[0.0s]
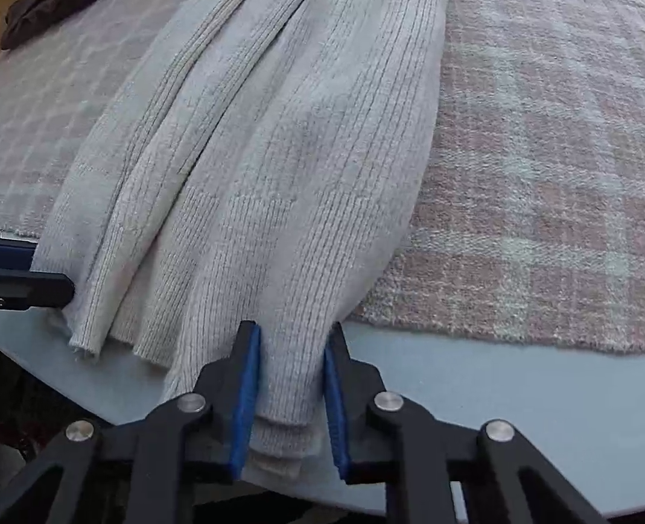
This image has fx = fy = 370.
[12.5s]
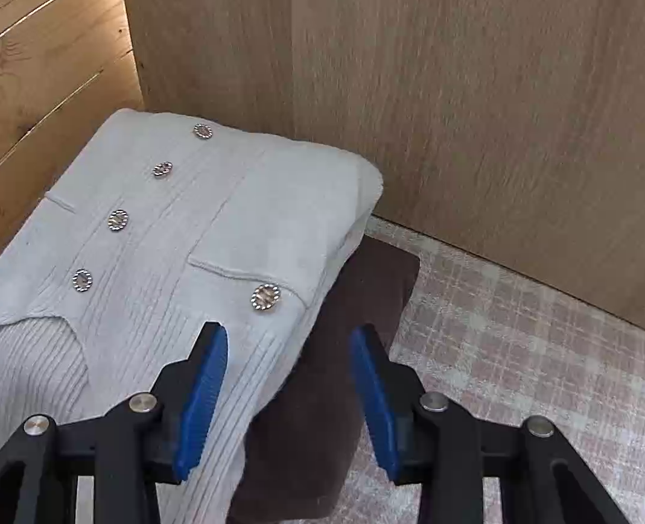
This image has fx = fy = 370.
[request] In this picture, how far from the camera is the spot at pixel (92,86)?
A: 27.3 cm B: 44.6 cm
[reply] A: 27.3 cm
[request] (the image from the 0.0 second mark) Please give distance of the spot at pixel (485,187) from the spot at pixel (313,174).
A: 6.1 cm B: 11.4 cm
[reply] A: 6.1 cm
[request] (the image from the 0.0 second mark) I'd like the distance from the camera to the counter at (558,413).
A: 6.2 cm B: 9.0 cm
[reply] B: 9.0 cm
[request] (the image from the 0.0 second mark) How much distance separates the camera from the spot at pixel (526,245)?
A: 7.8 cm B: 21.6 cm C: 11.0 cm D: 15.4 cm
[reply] C: 11.0 cm
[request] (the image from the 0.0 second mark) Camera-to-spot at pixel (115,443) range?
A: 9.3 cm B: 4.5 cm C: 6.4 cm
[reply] C: 6.4 cm
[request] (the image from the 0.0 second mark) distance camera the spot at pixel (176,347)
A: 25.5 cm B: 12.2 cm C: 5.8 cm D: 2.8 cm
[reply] B: 12.2 cm
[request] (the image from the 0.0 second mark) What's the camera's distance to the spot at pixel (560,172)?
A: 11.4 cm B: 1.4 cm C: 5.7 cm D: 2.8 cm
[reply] A: 11.4 cm
